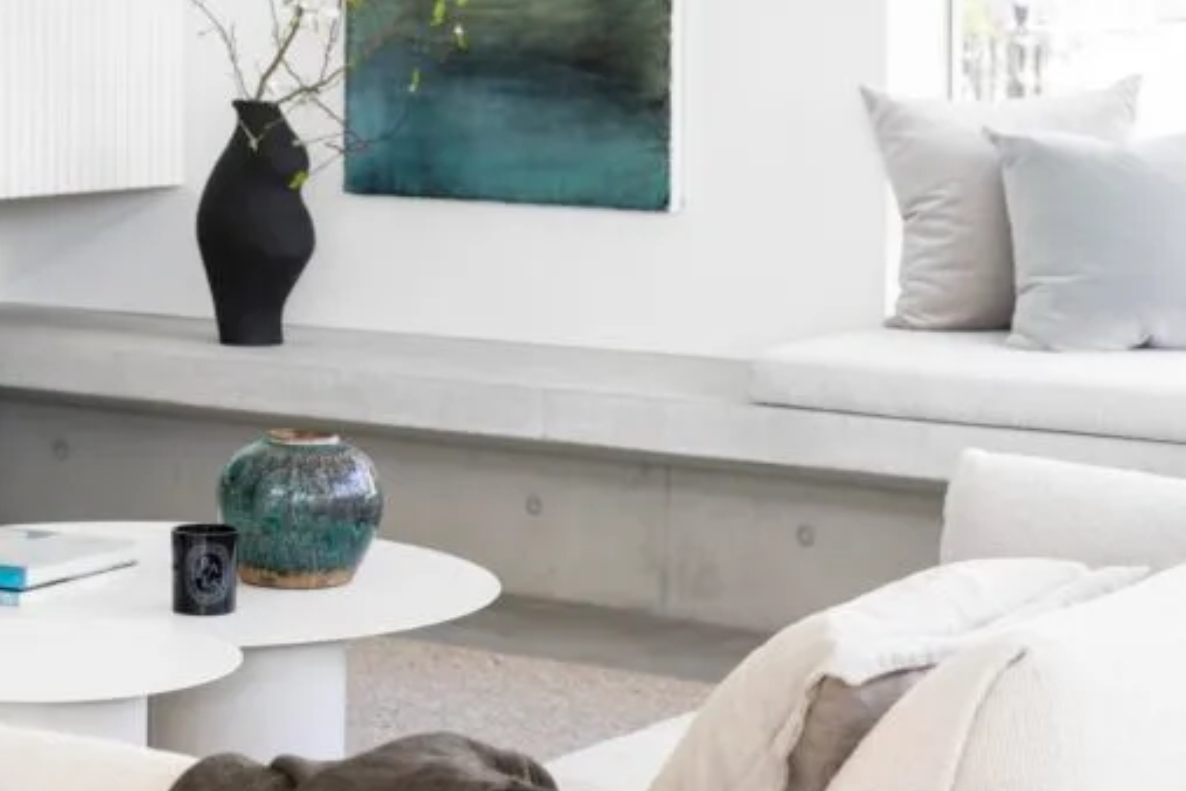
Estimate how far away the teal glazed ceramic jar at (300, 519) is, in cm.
407.4
